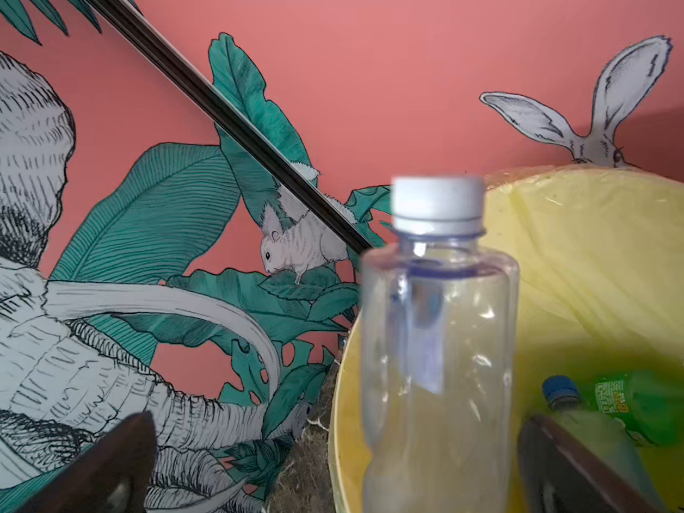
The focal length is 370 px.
* **the green bottle seen at [663, 409] from gripper fingertips:** 35 cm
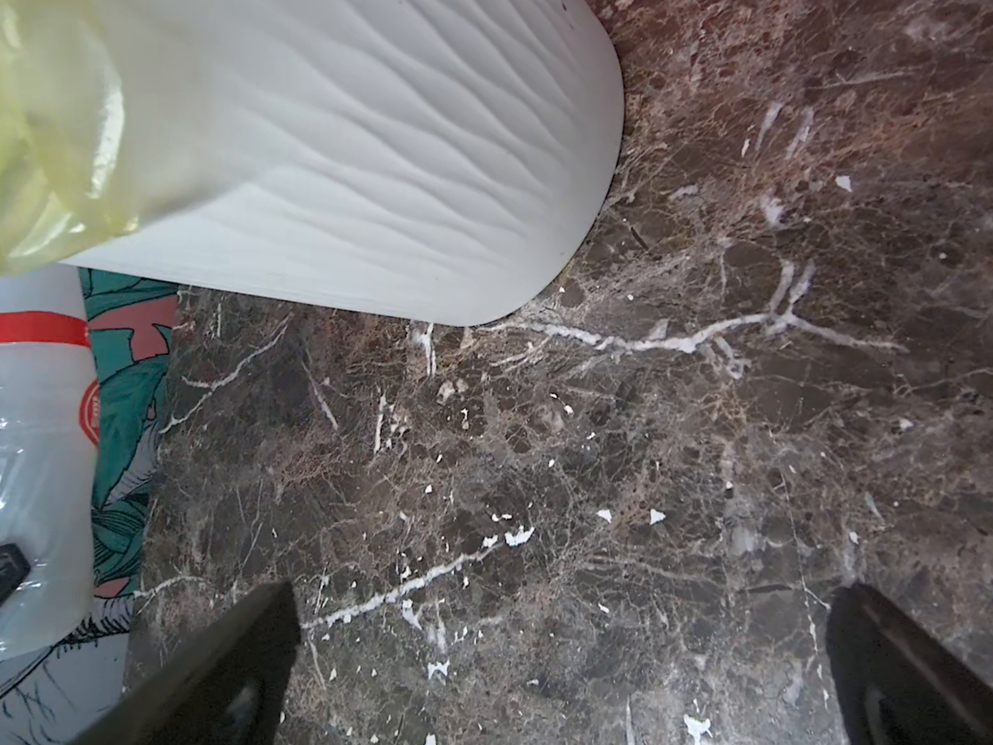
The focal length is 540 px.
* **the bottle from gripper fingertips:** 29 cm
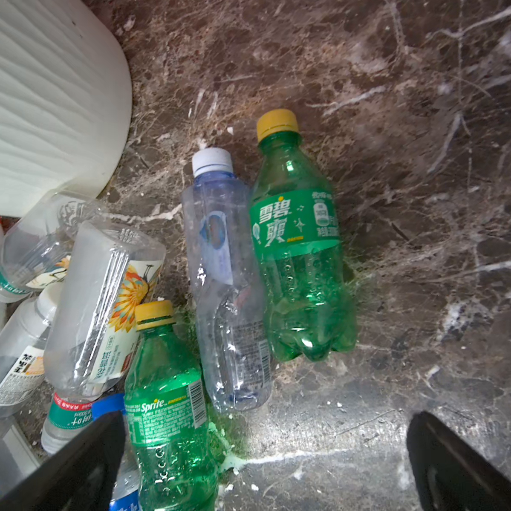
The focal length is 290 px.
* **the green bottle seen at [294, 226] from gripper fingertips:** 11 cm
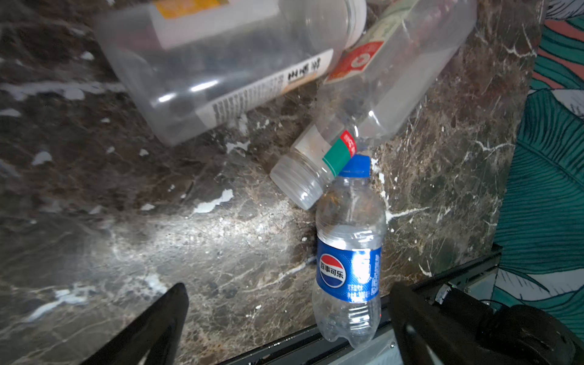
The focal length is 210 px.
* **the green-and-red label from gripper fingertips:** 9 cm
